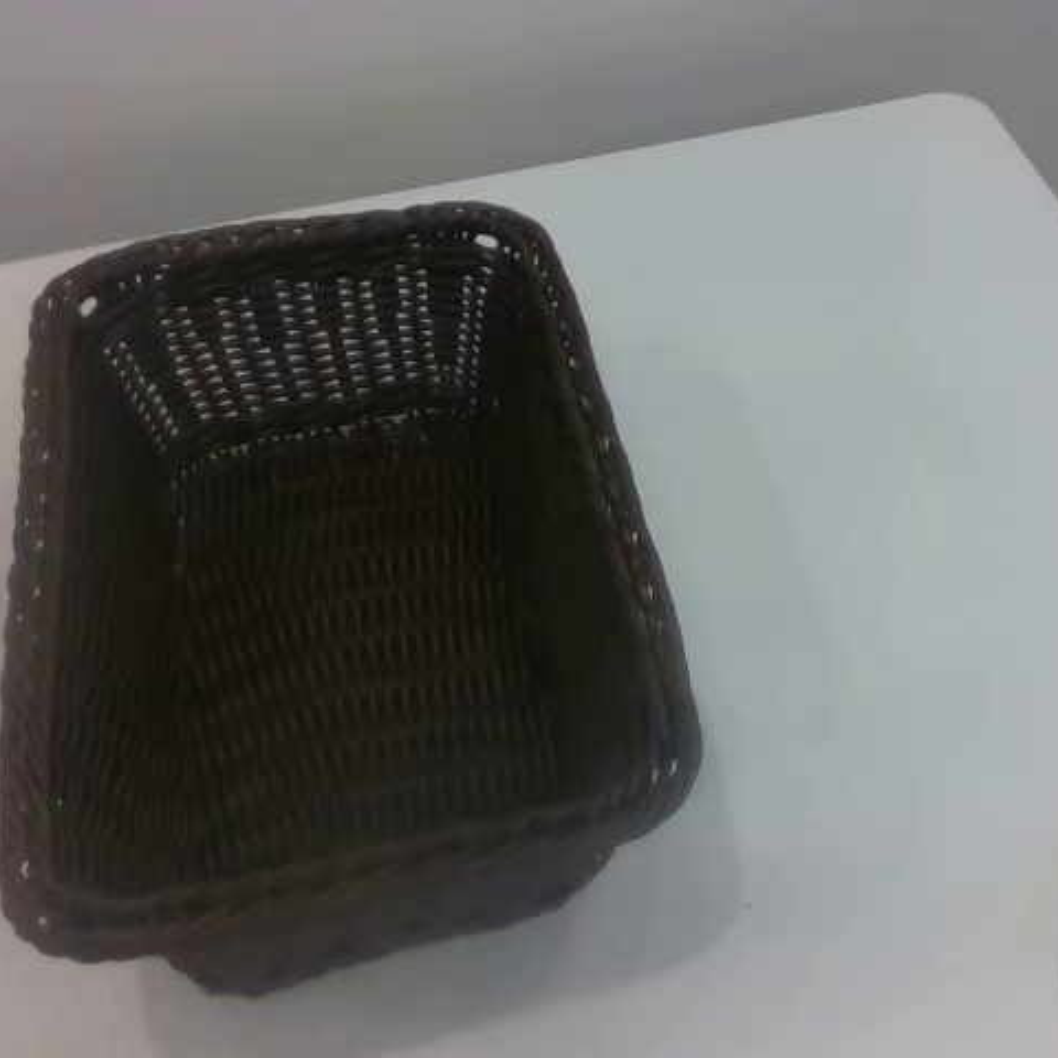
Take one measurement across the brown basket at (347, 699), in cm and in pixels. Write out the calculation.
Actual span ≈ 19.9 cm
Edges: (8, 654), (647, 533)
Apparent span = √((647 - 8)² + (654 - 533)²) = 650 px
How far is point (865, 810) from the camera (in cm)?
48.7
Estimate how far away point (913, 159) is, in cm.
74.9
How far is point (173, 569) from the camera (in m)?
0.541
